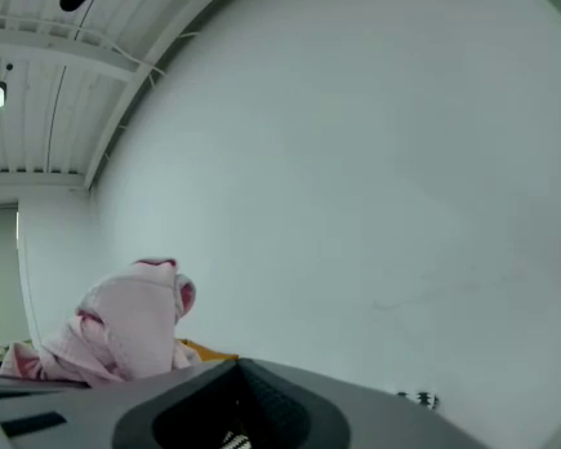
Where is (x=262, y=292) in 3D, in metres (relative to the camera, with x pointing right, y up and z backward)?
(-0.065, -0.262, -0.722)

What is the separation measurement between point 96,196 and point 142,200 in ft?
5.084

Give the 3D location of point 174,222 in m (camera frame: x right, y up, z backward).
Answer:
(-0.594, 0.025, -1.003)

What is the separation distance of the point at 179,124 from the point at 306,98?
2.577ft

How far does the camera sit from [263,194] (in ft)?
2.472

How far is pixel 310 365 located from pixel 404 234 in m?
0.541

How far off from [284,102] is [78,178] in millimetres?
2902

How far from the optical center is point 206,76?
3.161ft

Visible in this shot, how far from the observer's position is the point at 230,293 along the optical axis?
0.790 meters

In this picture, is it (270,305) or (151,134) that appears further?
(151,134)

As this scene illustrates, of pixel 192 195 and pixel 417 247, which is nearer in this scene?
pixel 417 247

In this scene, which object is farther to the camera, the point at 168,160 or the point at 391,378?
the point at 168,160

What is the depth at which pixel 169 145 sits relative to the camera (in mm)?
1078

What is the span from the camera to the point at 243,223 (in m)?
0.786

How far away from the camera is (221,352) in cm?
78.5

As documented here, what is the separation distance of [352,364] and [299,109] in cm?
91.3

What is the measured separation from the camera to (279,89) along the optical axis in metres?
0.748

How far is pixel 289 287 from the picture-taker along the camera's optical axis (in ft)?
2.220

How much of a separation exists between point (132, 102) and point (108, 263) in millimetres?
1655

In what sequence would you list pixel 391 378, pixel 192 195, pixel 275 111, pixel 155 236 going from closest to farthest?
1. pixel 391 378
2. pixel 275 111
3. pixel 192 195
4. pixel 155 236

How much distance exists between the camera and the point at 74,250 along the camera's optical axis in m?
1.467

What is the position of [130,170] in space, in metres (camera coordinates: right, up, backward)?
(-1.221, 0.502, -1.339)

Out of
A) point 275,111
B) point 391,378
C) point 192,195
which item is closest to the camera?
point 391,378
